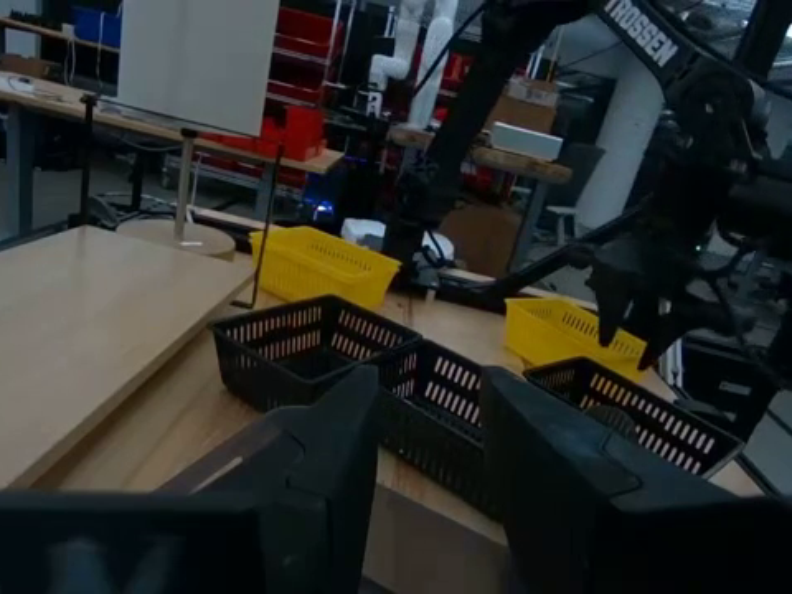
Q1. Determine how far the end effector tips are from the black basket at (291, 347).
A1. Approximately 16.3 in.

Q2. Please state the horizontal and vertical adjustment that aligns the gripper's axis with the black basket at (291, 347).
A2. Left by 4.1 in, down by 6.3 in.

